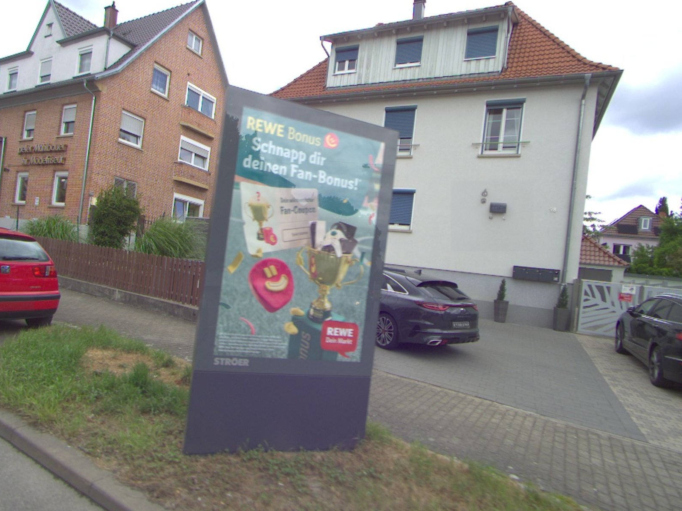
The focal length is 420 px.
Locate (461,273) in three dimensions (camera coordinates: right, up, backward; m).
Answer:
(3.90, -0.56, -13.91)

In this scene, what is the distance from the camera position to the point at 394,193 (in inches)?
135

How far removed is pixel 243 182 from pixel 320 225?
25.7 inches

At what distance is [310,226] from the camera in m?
3.15

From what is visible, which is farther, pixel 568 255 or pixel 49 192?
pixel 49 192

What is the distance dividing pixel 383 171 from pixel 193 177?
21.9 meters

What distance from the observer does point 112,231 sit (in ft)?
36.5

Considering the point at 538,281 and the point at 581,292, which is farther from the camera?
the point at 538,281

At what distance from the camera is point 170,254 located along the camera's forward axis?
9939mm

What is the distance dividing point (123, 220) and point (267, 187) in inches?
395

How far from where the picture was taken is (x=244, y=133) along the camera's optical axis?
294cm

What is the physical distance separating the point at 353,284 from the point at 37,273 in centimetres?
506

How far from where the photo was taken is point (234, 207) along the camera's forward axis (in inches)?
115

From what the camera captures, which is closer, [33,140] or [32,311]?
[32,311]

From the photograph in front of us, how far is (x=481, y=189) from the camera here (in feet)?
45.5

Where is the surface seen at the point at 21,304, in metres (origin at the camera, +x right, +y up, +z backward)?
(-4.36, -0.64, -5.50)

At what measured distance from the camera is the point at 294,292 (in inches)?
122

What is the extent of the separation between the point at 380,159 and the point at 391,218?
18.1 inches

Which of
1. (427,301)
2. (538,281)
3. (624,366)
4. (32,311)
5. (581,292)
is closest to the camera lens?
(32,311)

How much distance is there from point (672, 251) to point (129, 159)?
36.8m

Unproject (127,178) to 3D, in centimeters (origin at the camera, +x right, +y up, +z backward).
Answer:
(-1031, 357, -1985)

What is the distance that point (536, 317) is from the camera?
12961mm

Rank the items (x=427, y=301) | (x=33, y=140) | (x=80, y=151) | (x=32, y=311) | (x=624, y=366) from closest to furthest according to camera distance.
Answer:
1. (x=32, y=311)
2. (x=427, y=301)
3. (x=624, y=366)
4. (x=80, y=151)
5. (x=33, y=140)
